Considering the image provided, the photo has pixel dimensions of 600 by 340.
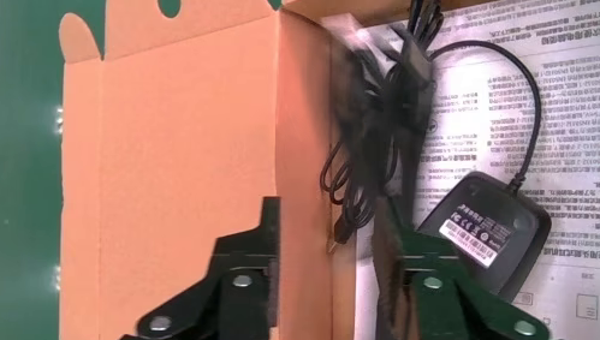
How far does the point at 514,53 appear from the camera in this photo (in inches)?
10.51

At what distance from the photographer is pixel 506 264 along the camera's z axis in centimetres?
24.5

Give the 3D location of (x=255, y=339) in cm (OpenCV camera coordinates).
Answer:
(-0.9, 3.3, 9.9)

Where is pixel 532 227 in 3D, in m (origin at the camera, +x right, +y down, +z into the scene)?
(0.108, 0.027, 0.243)

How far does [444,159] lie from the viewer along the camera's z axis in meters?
0.287

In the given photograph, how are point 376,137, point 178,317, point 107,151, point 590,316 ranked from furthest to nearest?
1. point 107,151
2. point 376,137
3. point 590,316
4. point 178,317

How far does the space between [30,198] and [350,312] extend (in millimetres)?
394

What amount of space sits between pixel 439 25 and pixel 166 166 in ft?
0.674

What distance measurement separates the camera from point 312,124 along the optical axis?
33.5 cm

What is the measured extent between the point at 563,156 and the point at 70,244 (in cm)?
38.8

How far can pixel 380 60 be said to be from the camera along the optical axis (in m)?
0.312

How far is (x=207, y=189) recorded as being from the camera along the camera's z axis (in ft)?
1.146

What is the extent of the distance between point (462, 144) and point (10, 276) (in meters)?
0.527

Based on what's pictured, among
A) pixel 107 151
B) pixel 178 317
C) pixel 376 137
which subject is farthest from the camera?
pixel 107 151

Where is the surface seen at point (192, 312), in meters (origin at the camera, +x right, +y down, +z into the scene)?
(-0.023, 0.031, 0.109)

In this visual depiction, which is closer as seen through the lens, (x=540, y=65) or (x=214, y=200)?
(x=540, y=65)

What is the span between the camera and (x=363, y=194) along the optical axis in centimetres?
31.8

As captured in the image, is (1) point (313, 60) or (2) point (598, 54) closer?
(2) point (598, 54)

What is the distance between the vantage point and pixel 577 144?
9.77 inches

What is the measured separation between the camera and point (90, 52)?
44.7cm

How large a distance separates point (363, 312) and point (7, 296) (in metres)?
0.460

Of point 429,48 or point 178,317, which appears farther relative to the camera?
point 429,48

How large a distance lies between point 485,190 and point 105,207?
11.67 inches
